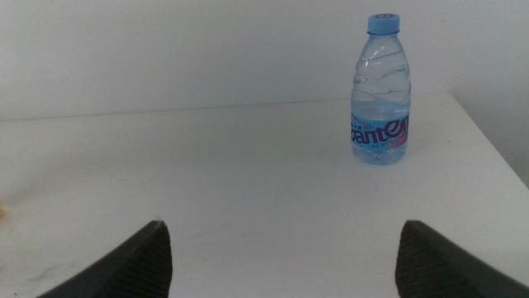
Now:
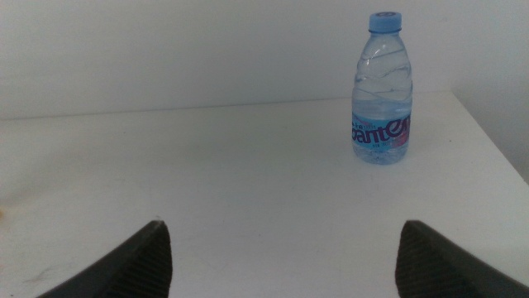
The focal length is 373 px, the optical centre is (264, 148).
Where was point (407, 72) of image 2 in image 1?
[406, 73]
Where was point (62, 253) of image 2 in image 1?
[64, 253]
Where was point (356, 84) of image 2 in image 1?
[355, 85]
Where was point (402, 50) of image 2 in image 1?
[401, 51]
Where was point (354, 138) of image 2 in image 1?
[353, 139]
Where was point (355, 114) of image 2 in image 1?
[354, 115]
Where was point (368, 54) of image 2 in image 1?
[366, 55]
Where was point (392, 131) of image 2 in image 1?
[390, 131]
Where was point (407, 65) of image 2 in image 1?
[405, 67]
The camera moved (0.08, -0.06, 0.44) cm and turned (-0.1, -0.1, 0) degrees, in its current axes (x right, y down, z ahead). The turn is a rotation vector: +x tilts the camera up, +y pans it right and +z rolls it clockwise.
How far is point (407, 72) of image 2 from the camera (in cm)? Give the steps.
Same point in image 1: (406, 73)
Lens distortion: small
Corrected for the turn = (406, 73) rotated by (0.1, 0.1, 0) degrees = (407, 72)
Parallax in x = 407 - 407 = 0 px, too small to triangulate
Depth by eye ≈ 40.0 cm
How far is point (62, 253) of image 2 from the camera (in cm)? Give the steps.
Same point in image 1: (64, 253)
Lens distortion: small
Corrected for the turn = (64, 253) rotated by (0.1, 0.1, 0) degrees = (65, 252)
Parallax in x = 65 - 62 = 3 px, too small to triangulate
Depth by eye ≈ 36.7 cm
